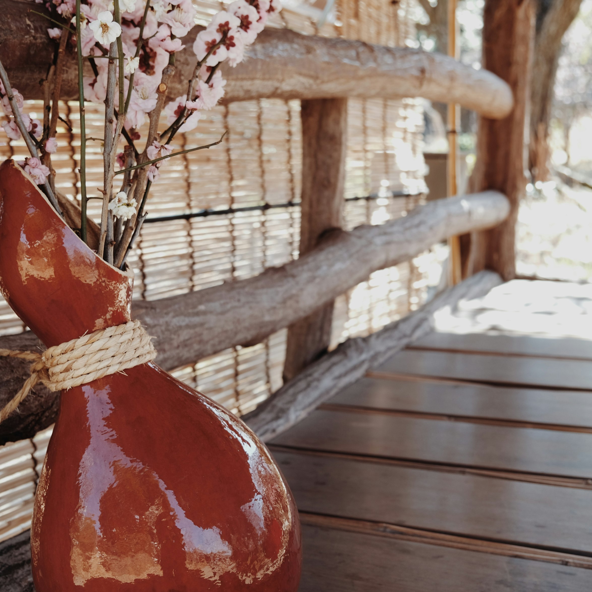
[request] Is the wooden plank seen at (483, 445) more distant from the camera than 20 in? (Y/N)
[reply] Y
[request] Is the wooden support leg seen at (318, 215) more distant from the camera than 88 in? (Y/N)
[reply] N
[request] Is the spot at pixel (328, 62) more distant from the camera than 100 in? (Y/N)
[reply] N
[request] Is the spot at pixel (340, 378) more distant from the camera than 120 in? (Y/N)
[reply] N
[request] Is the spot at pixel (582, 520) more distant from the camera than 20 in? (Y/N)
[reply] Y
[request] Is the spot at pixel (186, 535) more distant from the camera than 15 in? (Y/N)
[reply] Y
